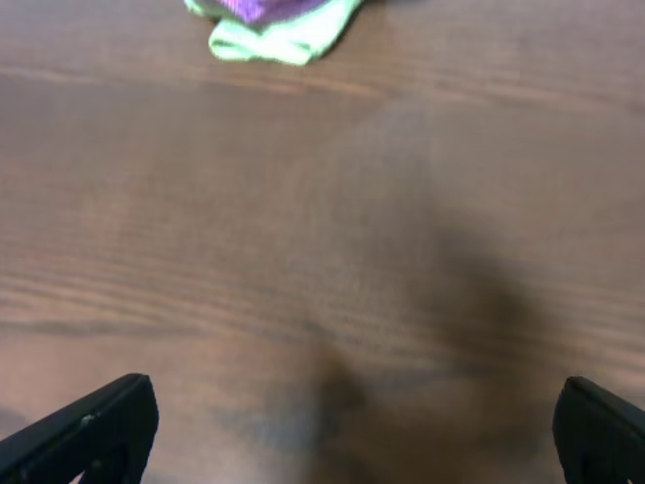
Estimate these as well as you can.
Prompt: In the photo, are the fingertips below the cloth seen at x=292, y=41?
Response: Yes.

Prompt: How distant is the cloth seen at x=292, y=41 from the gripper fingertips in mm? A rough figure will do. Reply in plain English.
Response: Right now, the cloth seen at x=292, y=41 is 292 millimeters from the gripper tips.

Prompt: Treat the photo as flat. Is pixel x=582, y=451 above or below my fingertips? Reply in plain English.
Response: Pixel x=582, y=451 appears below the fingertips in the photo.

